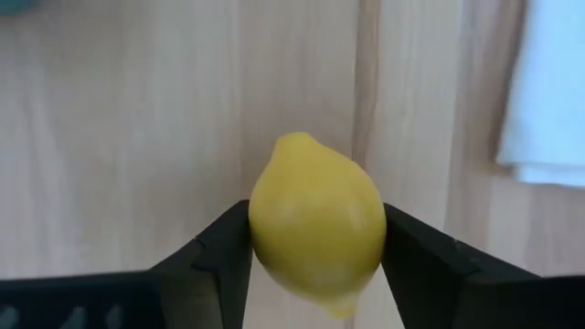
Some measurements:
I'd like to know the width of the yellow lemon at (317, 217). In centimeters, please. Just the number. 4.3
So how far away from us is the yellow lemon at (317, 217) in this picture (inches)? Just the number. 3.2
